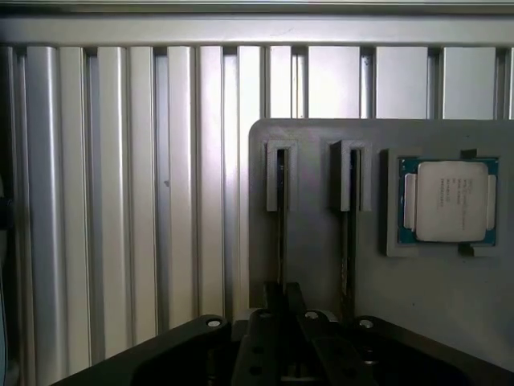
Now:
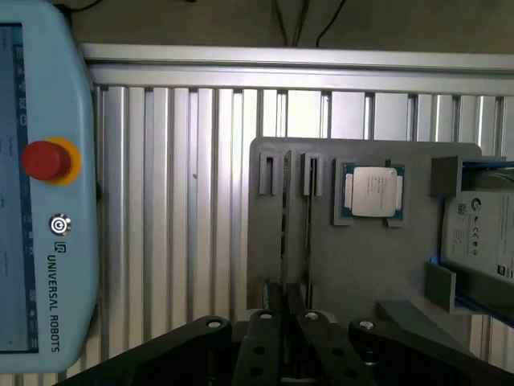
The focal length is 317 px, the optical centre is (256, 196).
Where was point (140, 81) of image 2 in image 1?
[76, 38]
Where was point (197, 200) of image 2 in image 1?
[170, 220]
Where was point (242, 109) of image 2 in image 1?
[237, 78]
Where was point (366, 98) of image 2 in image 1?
[429, 57]
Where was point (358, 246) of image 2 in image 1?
[423, 287]
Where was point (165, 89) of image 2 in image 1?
[117, 49]
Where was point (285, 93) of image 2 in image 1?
[304, 52]
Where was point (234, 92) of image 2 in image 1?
[224, 52]
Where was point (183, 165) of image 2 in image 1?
[148, 166]
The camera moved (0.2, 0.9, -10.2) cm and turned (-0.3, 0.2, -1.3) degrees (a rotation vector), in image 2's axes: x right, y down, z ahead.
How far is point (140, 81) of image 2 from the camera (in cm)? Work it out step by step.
Same point in image 1: (76, 38)
Lens distortion: small
Without the rotation = (76, 38) rotated by (0.3, -0.2, 1.3) degrees = (78, 32)
Disparity in x = 78 - 140 = -62 px
Pixels from centre = 78 - 256 = -178 px
Depth = (focal length · move right - pixels from centre · move ahead) / disparity = (317 · 0.2 - (-178) · (-10.2)) / (-62) = (63.4 - 1815.6) / (-62) = -1752.2 / (-62) = 28.3 cm
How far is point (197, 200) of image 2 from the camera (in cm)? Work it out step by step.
Same point in image 1: (170, 220)
Lens distortion: small
Without the rotation = (170, 220) rotated by (0.3, -0.2, 1.3) degrees = (168, 216)
Disparity in x = 168 - 197 = -29 px
Pixels from centre = 168 - 256 = -88 px
Depth = (focal length · move right - pixels from centre · move ahead) / disparity = (317 · 0.2 - (-88) · (-10.2)) / (-29) = (63.4 - 897.6) / (-29) = -834.2 / (-29) = 28.8 cm
